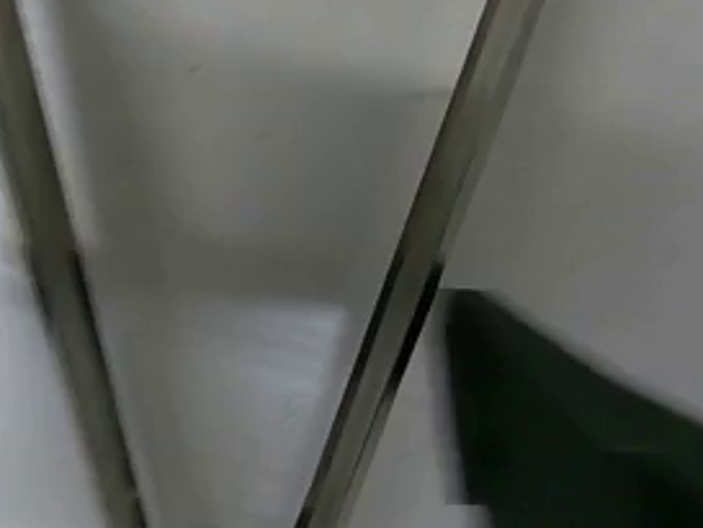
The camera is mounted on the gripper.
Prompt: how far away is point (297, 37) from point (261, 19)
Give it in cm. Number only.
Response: 0.6

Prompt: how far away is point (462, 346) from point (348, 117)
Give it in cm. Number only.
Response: 3.8

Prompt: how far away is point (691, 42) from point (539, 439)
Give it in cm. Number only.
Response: 7.0

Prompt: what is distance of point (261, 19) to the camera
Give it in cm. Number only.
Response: 14.4

